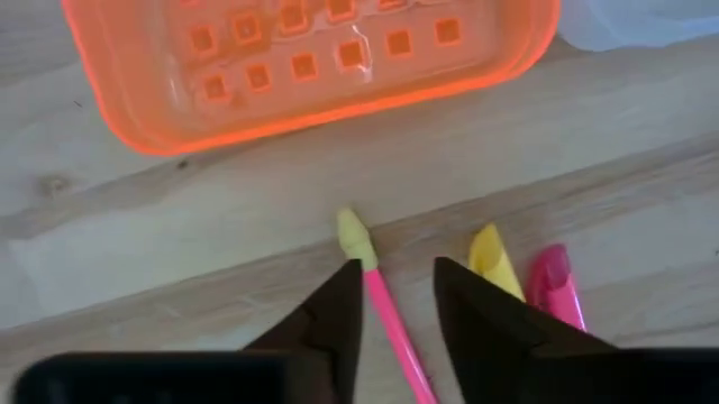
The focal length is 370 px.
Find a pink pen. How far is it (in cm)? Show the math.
Pixel: (553, 291)
Edges: (529, 297), (574, 286)
Size in the image = √((574 - 529)² + (297 - 286)²) = 46 px
Physical size ≈ 1.6 cm
Distance from the camera = focal length × physical size / size in the image = 370 × 1.6 / 46 = 12.9 cm
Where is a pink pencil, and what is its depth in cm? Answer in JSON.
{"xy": [353, 233], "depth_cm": 14.0}
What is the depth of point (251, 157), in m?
0.14
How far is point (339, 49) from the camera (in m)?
0.13
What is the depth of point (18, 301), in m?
0.16
